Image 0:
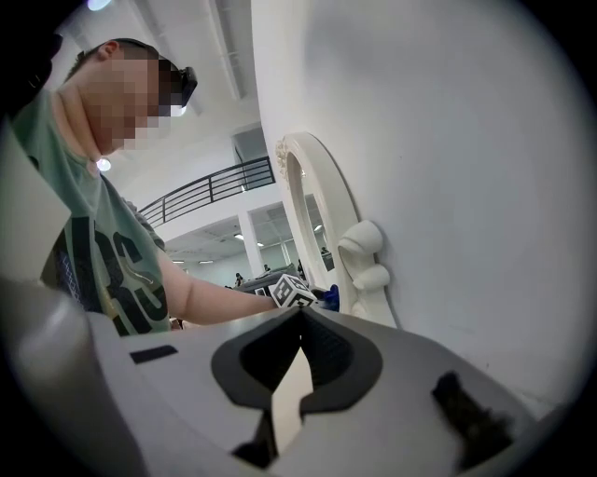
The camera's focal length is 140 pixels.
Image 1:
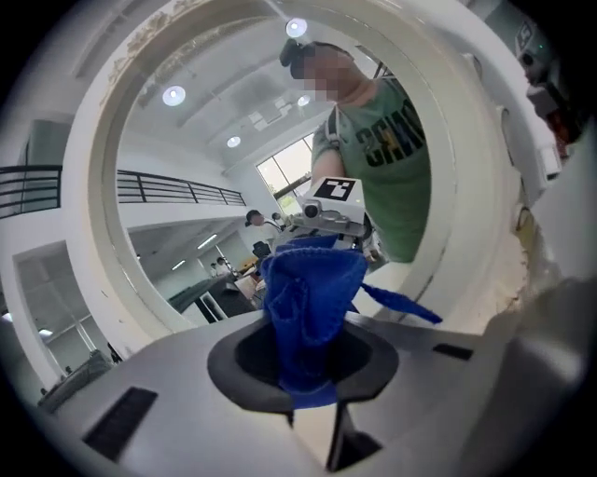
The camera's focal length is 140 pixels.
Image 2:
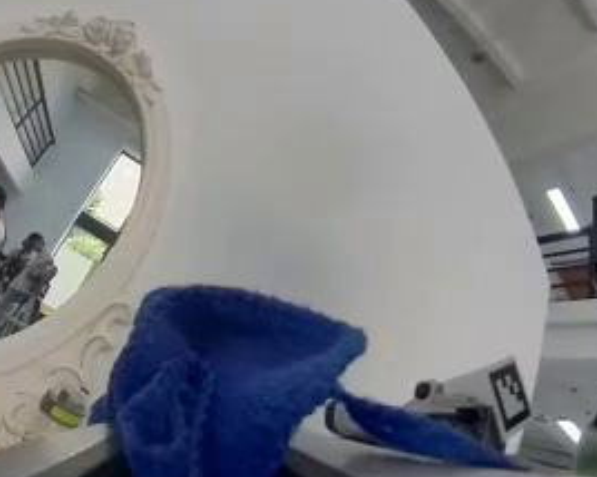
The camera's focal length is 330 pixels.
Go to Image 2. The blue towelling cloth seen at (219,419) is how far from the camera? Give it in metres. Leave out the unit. 0.08
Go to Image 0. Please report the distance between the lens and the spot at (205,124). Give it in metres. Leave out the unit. 3.02
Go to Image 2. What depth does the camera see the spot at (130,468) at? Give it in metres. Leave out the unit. 0.07
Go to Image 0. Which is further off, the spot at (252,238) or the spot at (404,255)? spot at (252,238)
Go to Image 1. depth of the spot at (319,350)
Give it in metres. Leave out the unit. 0.07
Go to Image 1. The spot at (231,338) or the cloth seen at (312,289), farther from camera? cloth seen at (312,289)
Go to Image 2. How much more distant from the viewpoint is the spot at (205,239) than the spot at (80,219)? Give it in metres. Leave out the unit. 0.12
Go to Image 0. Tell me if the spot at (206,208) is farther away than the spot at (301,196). yes
